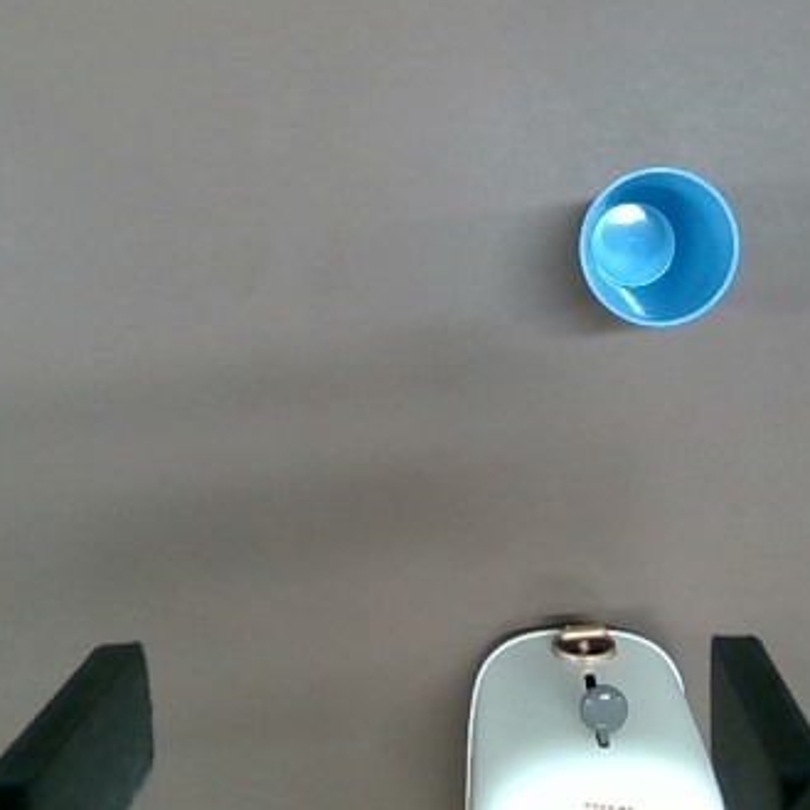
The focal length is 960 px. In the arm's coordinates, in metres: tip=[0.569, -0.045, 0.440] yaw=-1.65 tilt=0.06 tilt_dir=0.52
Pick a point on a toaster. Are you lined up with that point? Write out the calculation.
Toaster: pixel (599, 776)
Going straight down, the gripper lands at: (495, 357)
Error right in the image ≈ 0.052 m
Error up in the image ≈ -0.190 m
Image right, in the arm's axes = (cos(yaw), sin(yaw)) = (cos(-1.65), sin(-1.65)) = (-0.079, -0.997)
Image up, in the arm's axes = (-sin(yaw), cos(yaw)) = (0.997, -0.079)
Move = error right × image right + error up × image up = 0.052 × (-0.079, -0.997) + (-0.190) × (0.997, -0.079) = (-0.194, -0.037) m
Target = tip + move = (0.569, -0.045) + (-0.194, -0.037) = (0.375, -0.082) m
Length of the move = √((-0.194)² + (-0.037)²) = 0.197 m
Lined up (within 0.02 m)? 0.197 ≥ 0.02, so no
